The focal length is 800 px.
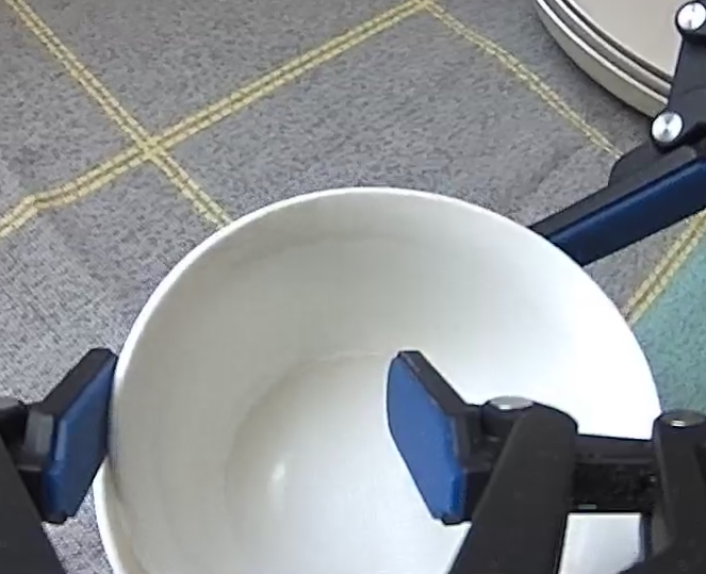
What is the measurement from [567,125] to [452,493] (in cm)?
23.9

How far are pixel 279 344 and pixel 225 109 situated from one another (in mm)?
137

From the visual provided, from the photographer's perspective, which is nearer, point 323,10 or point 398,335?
point 398,335

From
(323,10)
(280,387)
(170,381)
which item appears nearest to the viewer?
(170,381)

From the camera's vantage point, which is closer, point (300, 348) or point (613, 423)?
point (613, 423)

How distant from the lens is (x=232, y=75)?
0.297 metres

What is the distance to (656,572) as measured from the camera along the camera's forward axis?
6.5 cm

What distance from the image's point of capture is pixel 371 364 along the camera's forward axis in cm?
18.9

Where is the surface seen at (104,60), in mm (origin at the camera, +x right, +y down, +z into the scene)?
(-96, -87, 288)

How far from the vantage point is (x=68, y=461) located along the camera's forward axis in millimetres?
110

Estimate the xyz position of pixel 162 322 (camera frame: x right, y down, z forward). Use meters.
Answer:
(-0.036, 0.007, 0.148)

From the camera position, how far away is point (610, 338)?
0.165 m

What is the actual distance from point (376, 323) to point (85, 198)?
0.399ft

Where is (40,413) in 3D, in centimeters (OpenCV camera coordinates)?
(-4.7, 2.0, 11.3)

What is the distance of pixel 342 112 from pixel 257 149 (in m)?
0.039

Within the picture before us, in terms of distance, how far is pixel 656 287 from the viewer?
28.5 cm

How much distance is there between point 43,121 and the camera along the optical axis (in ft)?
0.873

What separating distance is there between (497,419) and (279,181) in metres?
0.171

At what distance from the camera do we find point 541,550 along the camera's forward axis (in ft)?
0.238

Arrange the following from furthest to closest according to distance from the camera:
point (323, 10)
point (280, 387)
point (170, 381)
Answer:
point (323, 10), point (280, 387), point (170, 381)

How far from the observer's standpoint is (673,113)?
0.160 metres

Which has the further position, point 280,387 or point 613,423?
point 280,387

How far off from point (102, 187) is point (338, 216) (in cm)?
11.7
